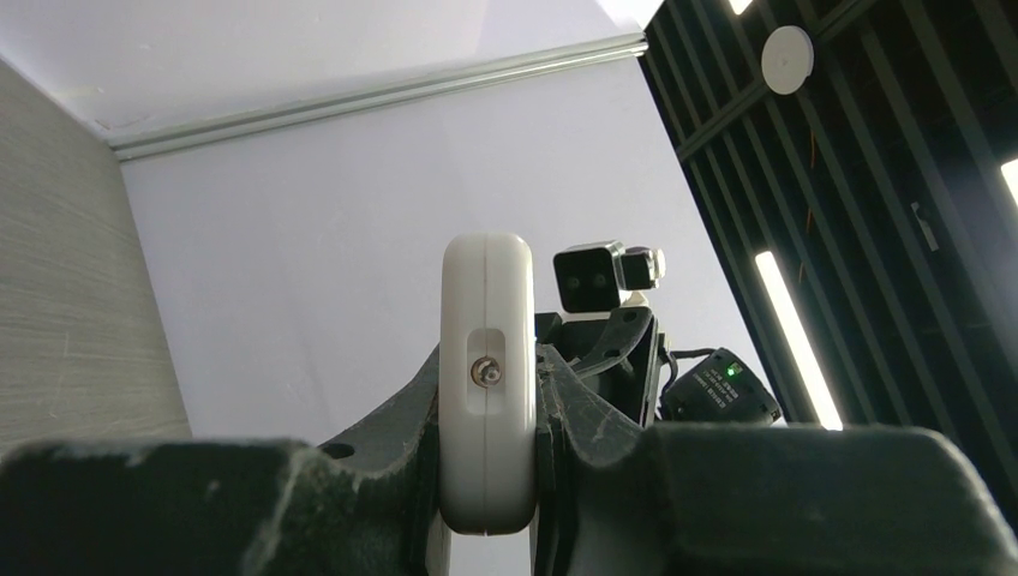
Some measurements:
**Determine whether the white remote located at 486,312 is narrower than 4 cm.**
yes

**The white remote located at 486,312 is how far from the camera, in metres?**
I'd estimate 0.09 m.

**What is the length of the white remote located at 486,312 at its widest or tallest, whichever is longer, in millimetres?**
I'd say 53 mm.

